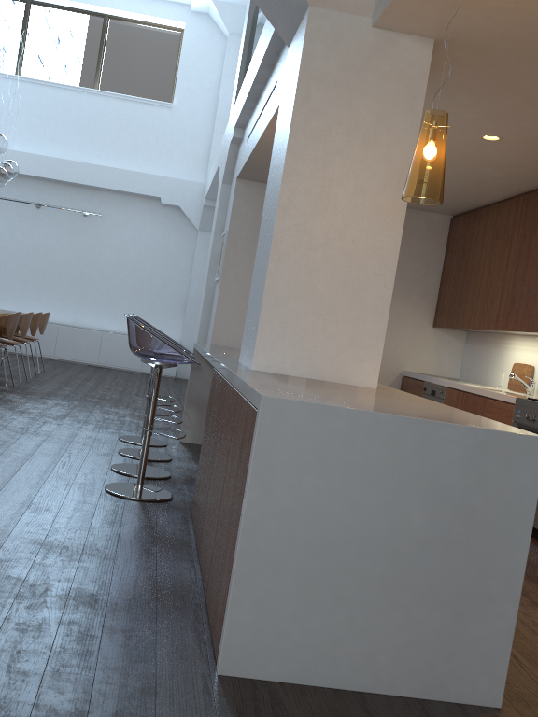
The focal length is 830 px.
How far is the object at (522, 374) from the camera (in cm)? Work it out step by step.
Edge pixels: (523, 363), (518, 392)
Real size ≈ 25.3 cm
Apparent size = √((523 − 518)² + (392 − 363)²) = 29 px
Depth = focal length × real size ÷ apparent size = 830 × 25.3 ÷ 29 = 724.1 cm
